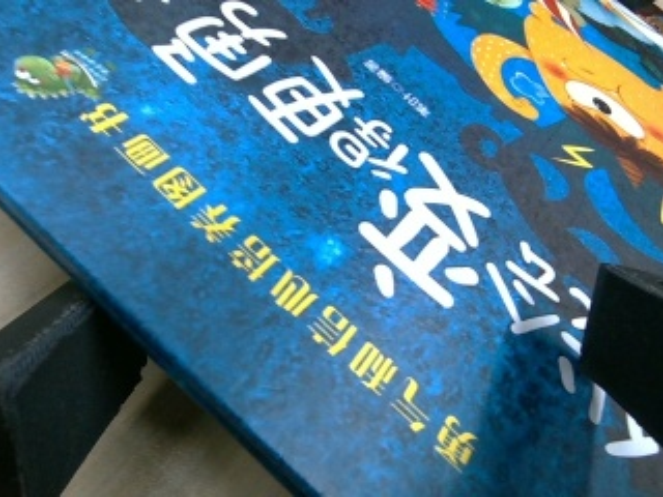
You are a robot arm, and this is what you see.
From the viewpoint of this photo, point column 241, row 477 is 4.1 in away.
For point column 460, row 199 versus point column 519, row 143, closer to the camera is point column 460, row 199.
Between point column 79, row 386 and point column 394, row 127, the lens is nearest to point column 79, row 386.
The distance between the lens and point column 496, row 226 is 4.1 in.
